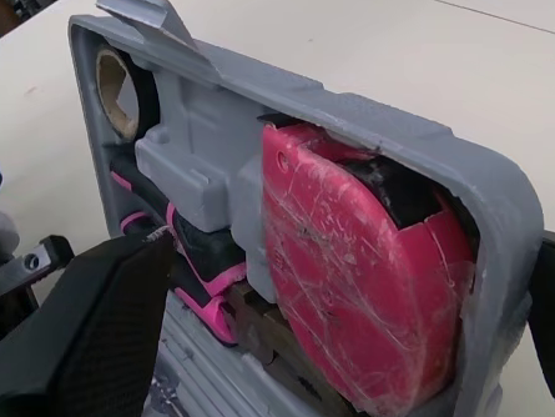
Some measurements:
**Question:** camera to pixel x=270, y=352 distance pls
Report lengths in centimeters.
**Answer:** 14.5 centimeters.

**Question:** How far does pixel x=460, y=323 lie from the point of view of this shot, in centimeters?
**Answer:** 8.7 centimeters.

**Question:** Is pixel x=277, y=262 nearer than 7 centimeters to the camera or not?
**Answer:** No.

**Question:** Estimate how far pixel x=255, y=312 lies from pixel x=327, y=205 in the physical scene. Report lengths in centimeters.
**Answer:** 6.3 centimeters.

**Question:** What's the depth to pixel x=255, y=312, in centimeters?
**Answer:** 14.3 centimeters.

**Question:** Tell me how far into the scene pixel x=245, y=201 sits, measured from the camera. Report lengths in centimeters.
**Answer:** 13.6 centimeters.

